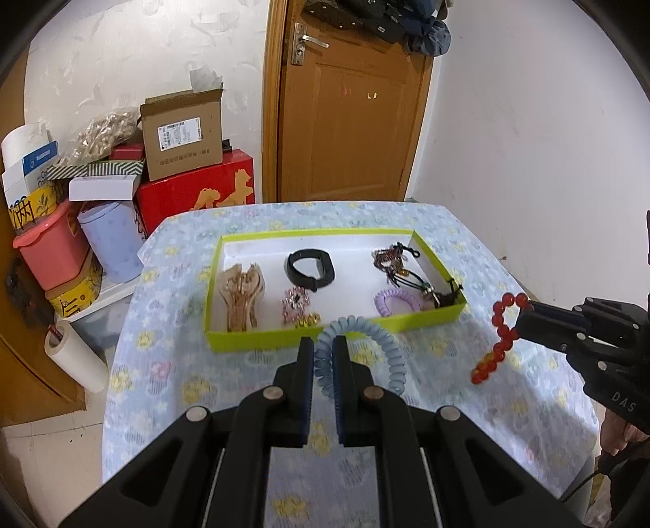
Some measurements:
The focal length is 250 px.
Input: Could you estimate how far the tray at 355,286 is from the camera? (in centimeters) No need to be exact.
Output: 30 cm
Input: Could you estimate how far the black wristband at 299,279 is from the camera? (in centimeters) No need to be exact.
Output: 28 cm
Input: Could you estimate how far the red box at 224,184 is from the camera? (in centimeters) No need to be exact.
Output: 73 cm
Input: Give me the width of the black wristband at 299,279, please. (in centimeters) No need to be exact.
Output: 6 cm
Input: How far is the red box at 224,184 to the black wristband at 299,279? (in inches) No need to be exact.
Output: 24 in
